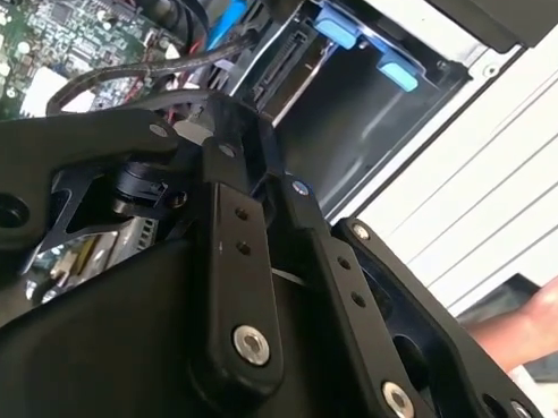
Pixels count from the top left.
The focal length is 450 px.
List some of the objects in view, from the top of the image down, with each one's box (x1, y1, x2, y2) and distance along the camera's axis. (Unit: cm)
blue drive bracket: [314, 1, 361, 50]; 16.3 cm
blue drive bracket: [377, 49, 418, 93]; 16.9 cm

